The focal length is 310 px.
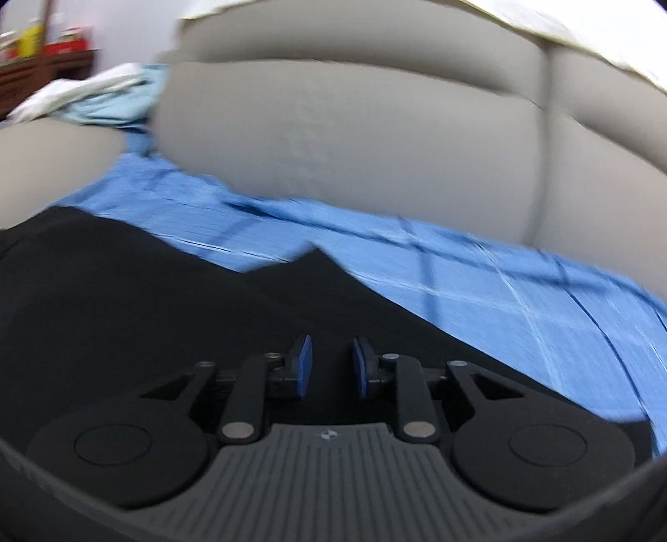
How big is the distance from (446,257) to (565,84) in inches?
15.15

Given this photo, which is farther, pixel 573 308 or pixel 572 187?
pixel 572 187

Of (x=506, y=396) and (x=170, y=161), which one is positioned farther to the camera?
(x=170, y=161)

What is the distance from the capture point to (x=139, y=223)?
249 millimetres

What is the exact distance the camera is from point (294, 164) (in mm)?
397

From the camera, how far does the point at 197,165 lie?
430mm

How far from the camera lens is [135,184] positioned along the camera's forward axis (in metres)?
0.36

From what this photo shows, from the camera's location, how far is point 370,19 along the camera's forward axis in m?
0.35

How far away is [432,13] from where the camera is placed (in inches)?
12.99

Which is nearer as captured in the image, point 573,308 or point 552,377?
point 552,377

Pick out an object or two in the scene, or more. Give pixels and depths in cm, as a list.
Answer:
- blue sheet (480, 292): 23.6 cm

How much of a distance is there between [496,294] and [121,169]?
0.53 m

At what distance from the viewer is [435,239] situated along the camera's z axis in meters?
0.33

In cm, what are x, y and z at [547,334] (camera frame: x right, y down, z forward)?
(16.8, 5.3, 19.0)

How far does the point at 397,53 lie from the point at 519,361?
43.0 centimetres

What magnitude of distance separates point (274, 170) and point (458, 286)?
290 millimetres

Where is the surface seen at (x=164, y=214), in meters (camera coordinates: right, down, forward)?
(-0.173, -0.054, 0.278)

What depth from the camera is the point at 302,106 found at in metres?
0.38
